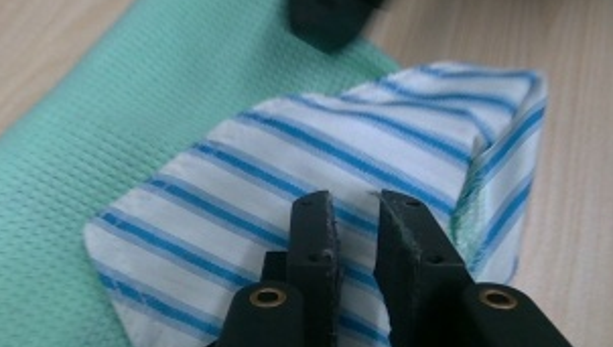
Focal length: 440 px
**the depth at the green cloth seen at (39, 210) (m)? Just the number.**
0.143

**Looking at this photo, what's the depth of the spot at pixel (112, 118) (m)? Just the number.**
0.163

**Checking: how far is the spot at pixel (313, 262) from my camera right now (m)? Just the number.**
0.075

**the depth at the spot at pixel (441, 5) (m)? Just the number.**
0.202

